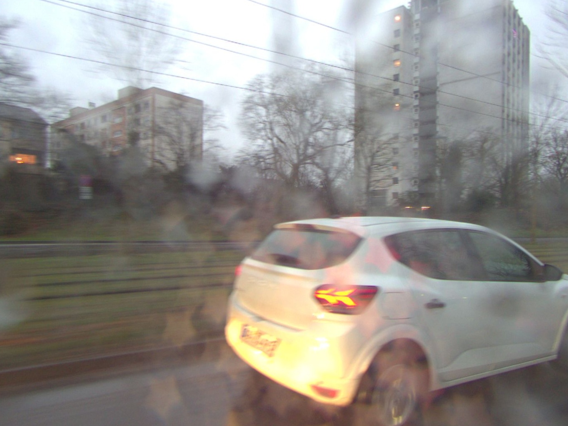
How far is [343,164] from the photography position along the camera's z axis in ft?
105

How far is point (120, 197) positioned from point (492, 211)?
39.1 metres

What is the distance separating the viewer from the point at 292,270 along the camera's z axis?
257 centimetres

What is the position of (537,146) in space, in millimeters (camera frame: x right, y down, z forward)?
(16576, -4208, 28028)

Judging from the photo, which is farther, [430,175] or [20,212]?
[430,175]

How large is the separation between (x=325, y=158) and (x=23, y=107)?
869 inches

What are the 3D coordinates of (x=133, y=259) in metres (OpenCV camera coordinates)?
(-4.68, 1.38, 12.48)

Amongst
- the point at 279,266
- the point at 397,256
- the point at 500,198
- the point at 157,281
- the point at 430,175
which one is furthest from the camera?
the point at 500,198

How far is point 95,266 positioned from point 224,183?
21670 millimetres

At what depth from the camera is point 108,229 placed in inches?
936

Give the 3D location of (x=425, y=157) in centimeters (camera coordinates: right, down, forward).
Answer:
(1549, -584, 4620)

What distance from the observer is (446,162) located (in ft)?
154

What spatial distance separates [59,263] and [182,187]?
19545mm

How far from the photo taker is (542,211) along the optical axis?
51.0 metres

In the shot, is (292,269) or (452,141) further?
(452,141)

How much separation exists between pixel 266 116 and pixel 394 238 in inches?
140

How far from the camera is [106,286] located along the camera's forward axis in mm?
7560

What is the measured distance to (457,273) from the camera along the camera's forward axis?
11.2 ft

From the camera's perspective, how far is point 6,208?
22.0 metres

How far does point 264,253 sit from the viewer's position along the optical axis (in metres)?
2.54

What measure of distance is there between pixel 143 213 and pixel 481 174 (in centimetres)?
4211

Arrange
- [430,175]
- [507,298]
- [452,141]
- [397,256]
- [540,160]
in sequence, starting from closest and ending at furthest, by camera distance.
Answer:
[397,256] < [507,298] < [540,160] < [430,175] < [452,141]

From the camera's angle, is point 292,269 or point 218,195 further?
point 218,195
